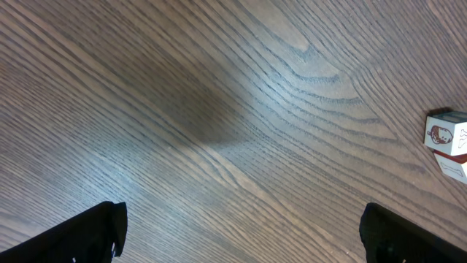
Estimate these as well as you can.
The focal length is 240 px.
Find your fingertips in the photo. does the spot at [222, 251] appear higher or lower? lower
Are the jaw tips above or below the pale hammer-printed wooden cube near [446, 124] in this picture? below
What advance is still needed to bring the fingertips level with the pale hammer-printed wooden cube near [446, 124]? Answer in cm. 12 centimetres
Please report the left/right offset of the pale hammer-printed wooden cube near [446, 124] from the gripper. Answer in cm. 19 centimetres right
